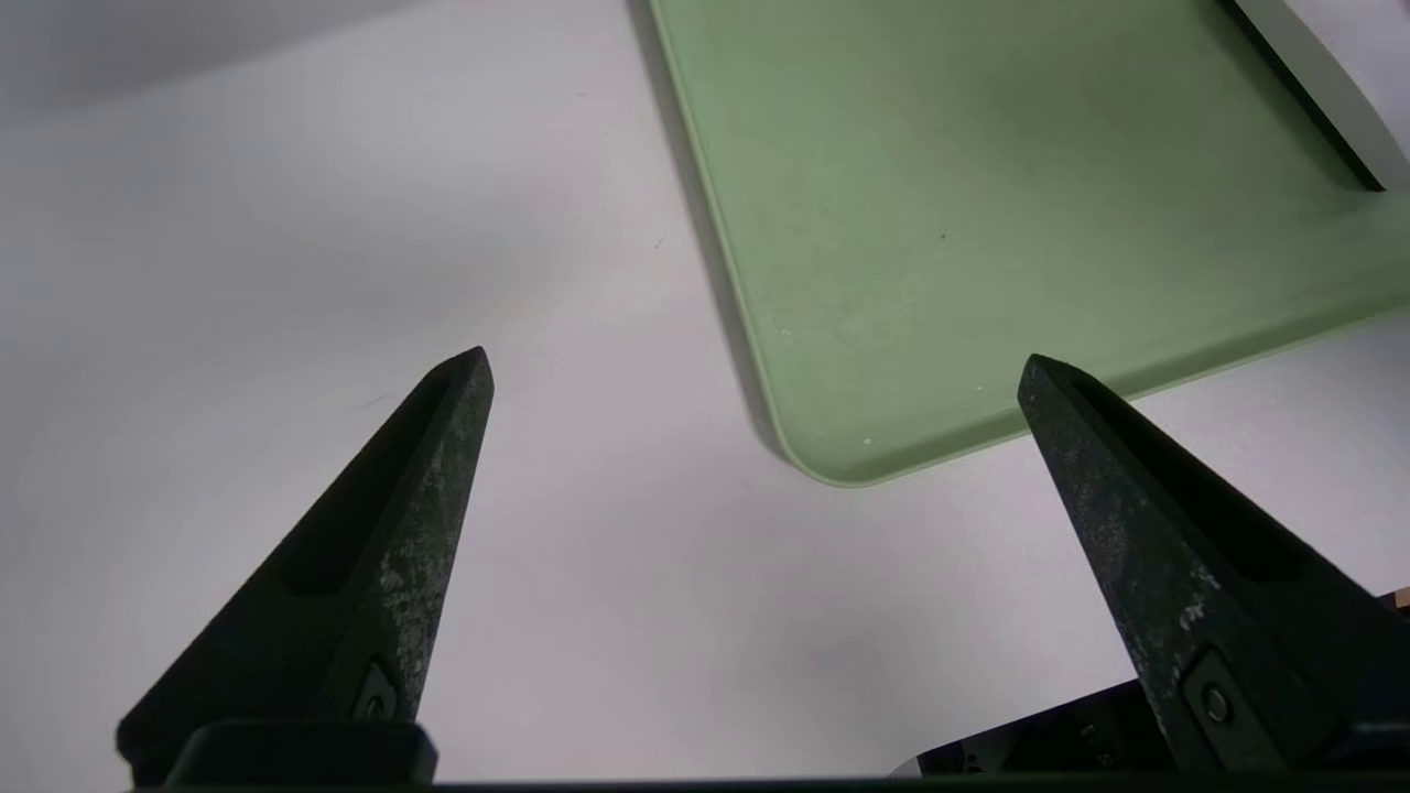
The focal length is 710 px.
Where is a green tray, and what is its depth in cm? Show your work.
Position in the image: (1020, 177)
Edge pixels: (725, 253), (1285, 89)
Apparent span = sqrt((1285 - 725)**2 + (253 - 89)**2) = 584 px
Real span ~ 23.6 cm
Depth = focal length * real span / apparent span = 710 * 23.6 / 584 = 28.7 cm
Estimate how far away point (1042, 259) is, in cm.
28.9
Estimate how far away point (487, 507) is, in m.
0.291
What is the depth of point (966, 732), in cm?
33.2
